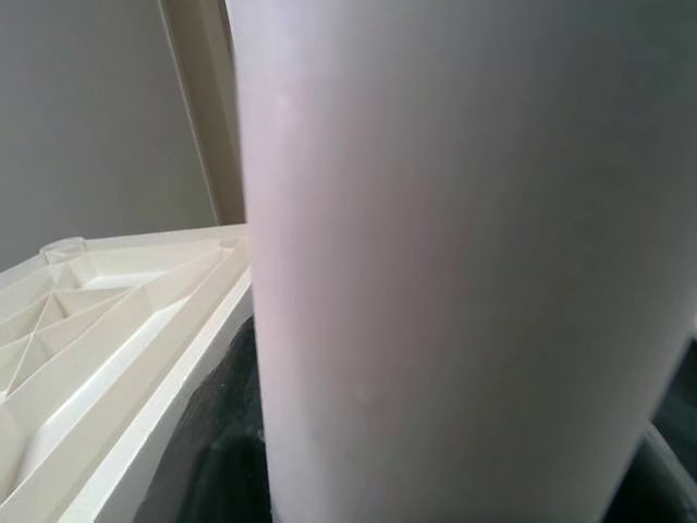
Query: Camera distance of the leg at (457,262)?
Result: 4.7 centimeters
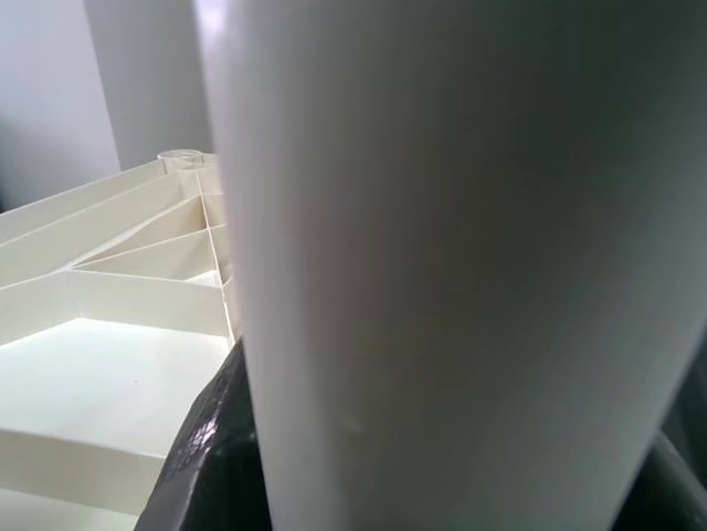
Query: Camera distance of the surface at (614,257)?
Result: 5.0 centimeters
